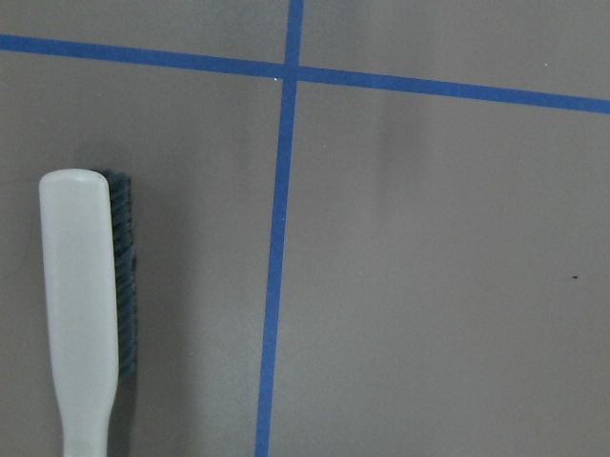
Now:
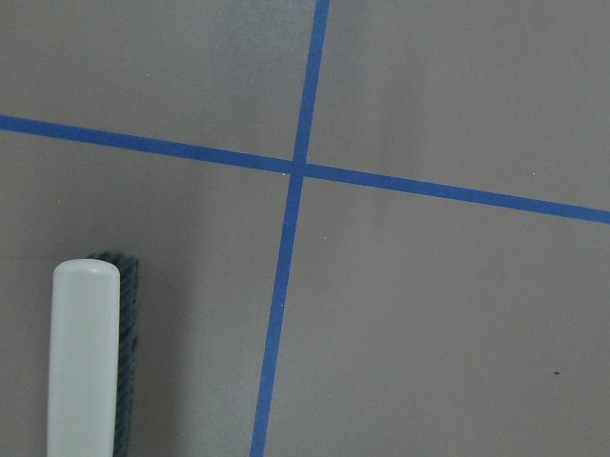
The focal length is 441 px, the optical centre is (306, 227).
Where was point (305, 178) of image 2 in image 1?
[299, 82]
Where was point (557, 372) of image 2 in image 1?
[575, 276]
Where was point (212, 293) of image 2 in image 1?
[209, 209]
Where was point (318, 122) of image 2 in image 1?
[310, 20]
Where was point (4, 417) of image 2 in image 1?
[10, 344]
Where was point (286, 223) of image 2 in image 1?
[282, 132]
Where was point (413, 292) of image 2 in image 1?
[420, 199]
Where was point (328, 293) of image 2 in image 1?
[330, 204]
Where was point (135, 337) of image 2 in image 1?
[134, 258]
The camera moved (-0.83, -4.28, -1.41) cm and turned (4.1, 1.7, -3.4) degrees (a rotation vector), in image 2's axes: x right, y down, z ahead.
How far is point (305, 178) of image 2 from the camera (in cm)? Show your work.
In image 1: (299, 82)
Lens distortion: small
Without the rotation = (299, 82) rotated by (-4.1, -1.7, 3.4) degrees = (294, 116)
Parallax in y = 116 - 178 = -62 px
Pixels from centre = 116 - 227 = -111 px
Depth = (focal length * move down - pixels from centre * move ahead) / parallax = (441 * (-4.28) - (-111) * (-1.41)) / (-62) = (-1887.48 - 156.51) / (-62) = -2043.99 / (-62) = 33.0 cm
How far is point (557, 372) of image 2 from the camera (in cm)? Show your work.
In image 1: (575, 276)
Lens distortion: small
Without the rotation = (575, 276) rotated by (-4.1, -1.7, 3.4) degrees = (556, 323)
Parallax in y = 323 - 372 = -49 px
Pixels from centre = 323 - 227 = 96 px
Depth = (focal length * move down - pixels from centre * move ahead) / parallax = (441 * (-4.28) - 96 * (-1.41)) / (-49) = (-1887.48 - (-135.36)) / (-49) = -1752.12 / (-49) = 35.8 cm
